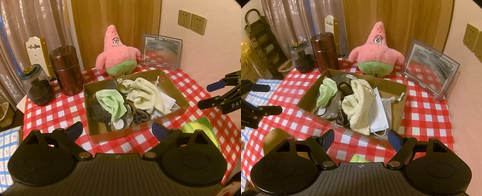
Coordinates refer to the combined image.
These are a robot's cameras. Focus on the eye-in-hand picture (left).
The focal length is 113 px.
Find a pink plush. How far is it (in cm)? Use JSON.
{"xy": [119, 54], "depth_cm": 44.3}
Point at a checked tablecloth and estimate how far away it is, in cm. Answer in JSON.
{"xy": [60, 108], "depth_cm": 41.1}
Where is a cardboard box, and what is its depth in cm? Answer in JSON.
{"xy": [173, 90], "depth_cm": 39.3}
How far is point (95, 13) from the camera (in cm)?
39.7
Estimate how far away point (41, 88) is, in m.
0.38
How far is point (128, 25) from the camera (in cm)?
50.7
